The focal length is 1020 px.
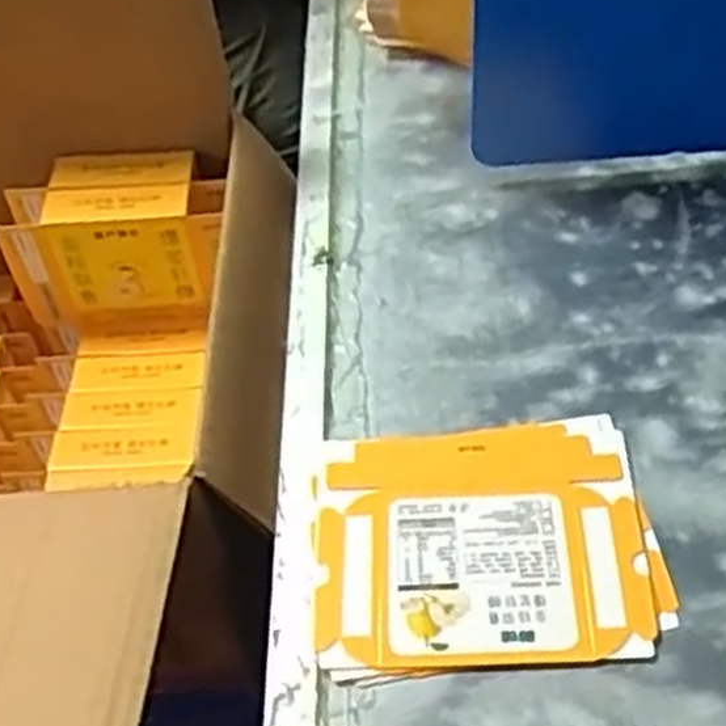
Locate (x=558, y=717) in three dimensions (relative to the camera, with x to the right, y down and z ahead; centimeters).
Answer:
(9.3, 16.8, 47.2)

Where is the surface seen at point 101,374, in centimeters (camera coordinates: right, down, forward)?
(-20.3, 0.9, 80.6)

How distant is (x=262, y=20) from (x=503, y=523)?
0.749 m

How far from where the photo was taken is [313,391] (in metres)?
0.624

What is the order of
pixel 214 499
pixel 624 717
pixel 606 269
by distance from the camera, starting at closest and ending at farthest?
1. pixel 624 717
2. pixel 214 499
3. pixel 606 269

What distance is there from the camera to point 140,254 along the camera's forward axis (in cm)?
77.8

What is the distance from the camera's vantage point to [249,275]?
794 mm

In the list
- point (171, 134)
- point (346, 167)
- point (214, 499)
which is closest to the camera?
point (214, 499)

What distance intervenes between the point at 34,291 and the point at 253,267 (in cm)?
17.5

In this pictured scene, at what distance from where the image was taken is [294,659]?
1.649 feet

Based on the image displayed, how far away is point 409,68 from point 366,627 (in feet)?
1.666

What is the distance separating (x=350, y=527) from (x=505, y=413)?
0.391ft

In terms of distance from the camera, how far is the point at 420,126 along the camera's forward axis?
793 mm

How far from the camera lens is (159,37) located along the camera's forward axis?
776mm

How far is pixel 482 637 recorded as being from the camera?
0.497 m

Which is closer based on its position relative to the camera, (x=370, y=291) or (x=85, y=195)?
(x=370, y=291)

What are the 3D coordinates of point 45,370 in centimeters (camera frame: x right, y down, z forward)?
(-25.4, 0.6, 83.0)

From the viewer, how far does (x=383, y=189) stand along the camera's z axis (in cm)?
74.5

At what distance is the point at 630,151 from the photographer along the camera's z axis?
722 millimetres

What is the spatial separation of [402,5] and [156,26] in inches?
7.73

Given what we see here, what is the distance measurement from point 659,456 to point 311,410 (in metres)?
0.206

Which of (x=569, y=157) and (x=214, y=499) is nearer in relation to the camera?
(x=214, y=499)

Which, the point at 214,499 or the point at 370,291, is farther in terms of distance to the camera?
the point at 370,291
